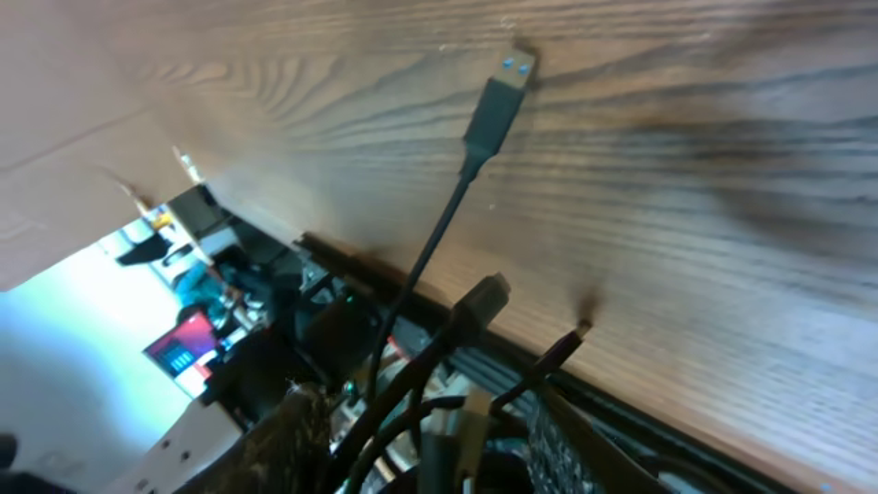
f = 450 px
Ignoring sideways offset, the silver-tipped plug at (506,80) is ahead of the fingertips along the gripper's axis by 11.1 centimetres.
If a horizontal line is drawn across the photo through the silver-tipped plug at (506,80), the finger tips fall below it.
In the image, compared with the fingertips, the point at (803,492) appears lower.
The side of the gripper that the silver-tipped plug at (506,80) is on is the right.
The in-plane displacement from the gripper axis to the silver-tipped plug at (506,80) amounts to 2.7 centimetres to the right and 5.8 centimetres up.
